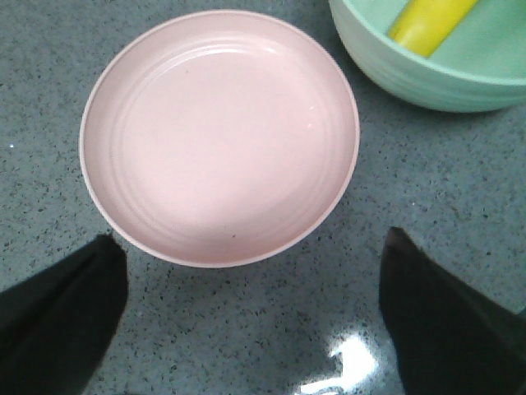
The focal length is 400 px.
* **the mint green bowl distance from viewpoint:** 311mm.
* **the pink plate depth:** 308mm.
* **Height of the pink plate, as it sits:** 26mm.
